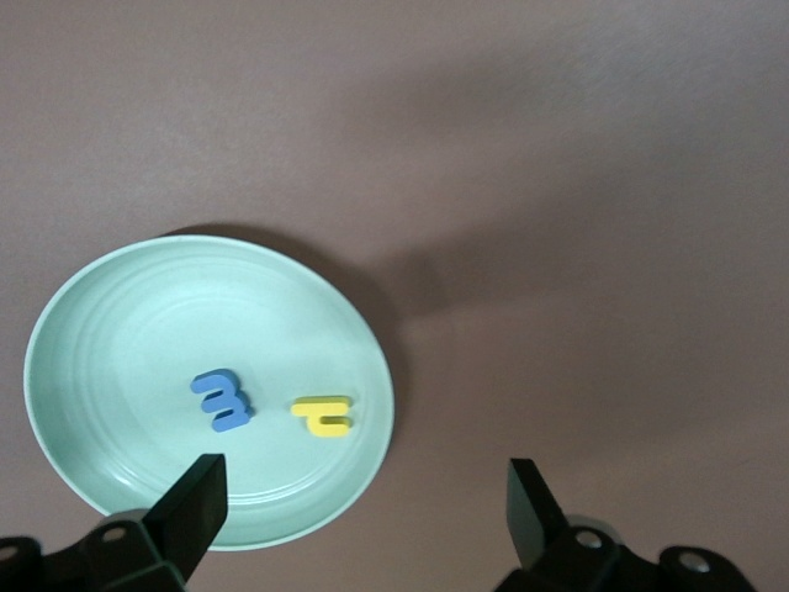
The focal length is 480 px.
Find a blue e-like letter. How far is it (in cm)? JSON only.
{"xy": [224, 402], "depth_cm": 28.1}
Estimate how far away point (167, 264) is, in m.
0.251
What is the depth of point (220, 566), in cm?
33.6
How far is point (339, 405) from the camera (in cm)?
28.3
